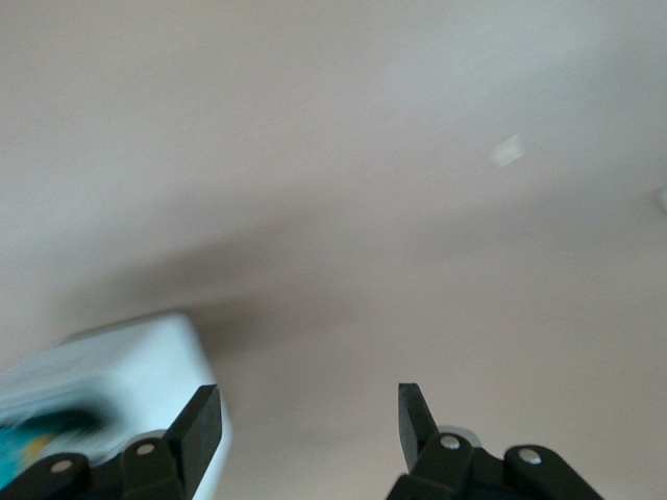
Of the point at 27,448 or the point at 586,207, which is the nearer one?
the point at 27,448

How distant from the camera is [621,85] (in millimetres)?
303

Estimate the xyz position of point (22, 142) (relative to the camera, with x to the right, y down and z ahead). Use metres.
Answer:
(-0.247, -0.086, 0.315)

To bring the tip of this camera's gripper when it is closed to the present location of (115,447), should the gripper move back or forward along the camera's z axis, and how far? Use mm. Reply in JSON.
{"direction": "forward", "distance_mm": 75}

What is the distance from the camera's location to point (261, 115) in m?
0.309

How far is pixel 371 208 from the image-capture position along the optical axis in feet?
1.075

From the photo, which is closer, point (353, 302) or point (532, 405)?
point (353, 302)

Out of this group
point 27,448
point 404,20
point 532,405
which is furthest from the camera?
point 532,405

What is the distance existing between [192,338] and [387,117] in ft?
0.811

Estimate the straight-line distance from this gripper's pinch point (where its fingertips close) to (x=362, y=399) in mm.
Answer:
223

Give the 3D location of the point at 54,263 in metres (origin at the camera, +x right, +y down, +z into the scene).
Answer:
(-0.238, 0.010, 0.338)

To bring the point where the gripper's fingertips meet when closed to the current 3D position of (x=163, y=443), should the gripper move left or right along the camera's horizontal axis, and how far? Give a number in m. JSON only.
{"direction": "left", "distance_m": 0.038}

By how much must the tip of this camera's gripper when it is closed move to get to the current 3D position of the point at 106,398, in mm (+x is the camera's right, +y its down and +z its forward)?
(-125, 27, 72)

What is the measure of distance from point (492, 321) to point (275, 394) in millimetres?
205

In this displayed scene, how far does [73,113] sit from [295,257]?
0.205m

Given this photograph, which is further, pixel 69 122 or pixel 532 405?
pixel 532 405

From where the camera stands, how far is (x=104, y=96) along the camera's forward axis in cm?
30.6

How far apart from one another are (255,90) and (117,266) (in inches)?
7.36

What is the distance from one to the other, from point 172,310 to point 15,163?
0.557 feet

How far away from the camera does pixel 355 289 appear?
1.131 ft

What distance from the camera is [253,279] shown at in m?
0.342

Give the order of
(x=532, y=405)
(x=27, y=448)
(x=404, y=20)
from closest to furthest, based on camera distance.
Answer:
1. (x=27, y=448)
2. (x=404, y=20)
3. (x=532, y=405)

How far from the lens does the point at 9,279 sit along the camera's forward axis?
342 millimetres

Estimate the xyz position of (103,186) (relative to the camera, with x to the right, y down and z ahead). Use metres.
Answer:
(-0.188, -0.052, 0.323)

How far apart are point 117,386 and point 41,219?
0.592ft

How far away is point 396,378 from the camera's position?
365 mm

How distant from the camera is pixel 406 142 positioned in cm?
31.4
